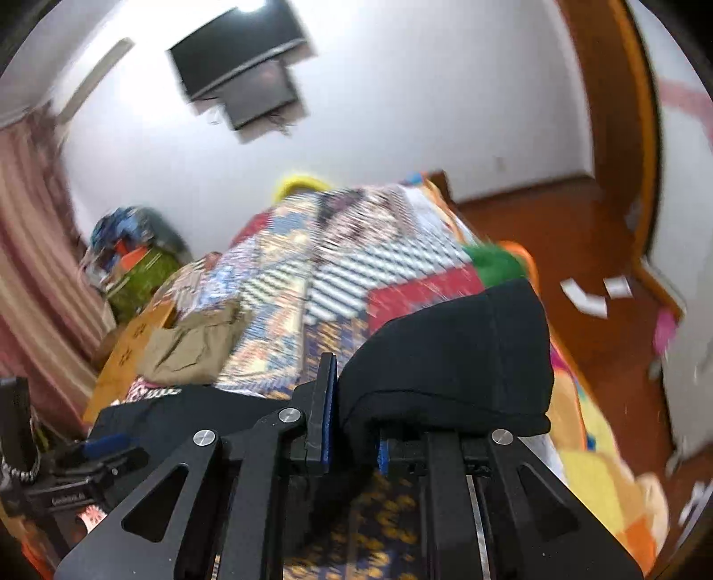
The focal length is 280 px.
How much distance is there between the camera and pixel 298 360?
1.232 ft

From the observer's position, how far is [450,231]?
1.554 ft

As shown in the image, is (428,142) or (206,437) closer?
(206,437)

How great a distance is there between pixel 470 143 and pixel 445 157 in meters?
0.19

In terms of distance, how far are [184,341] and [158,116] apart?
1582 mm

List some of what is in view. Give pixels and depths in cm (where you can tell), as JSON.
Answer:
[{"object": "black pants", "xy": [445, 357]}, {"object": "wooden floor", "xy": [579, 249], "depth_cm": 98.3}]

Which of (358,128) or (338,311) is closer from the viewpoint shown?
(338,311)

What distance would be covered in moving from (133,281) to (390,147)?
1.74 m

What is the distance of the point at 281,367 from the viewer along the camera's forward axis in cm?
38.1

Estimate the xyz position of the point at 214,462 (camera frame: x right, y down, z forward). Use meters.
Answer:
(-0.034, 0.042, 0.055)

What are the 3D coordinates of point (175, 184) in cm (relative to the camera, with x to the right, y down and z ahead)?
(-112.4, -73.2, 142.3)

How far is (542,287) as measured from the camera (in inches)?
37.33

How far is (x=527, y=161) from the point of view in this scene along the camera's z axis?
55.59 inches

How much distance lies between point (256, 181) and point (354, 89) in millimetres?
781

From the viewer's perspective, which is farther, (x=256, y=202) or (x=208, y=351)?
(x=256, y=202)

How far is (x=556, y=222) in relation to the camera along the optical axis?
1180 millimetres

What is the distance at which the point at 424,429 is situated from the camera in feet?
0.23

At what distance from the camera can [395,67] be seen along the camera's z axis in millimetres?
1098
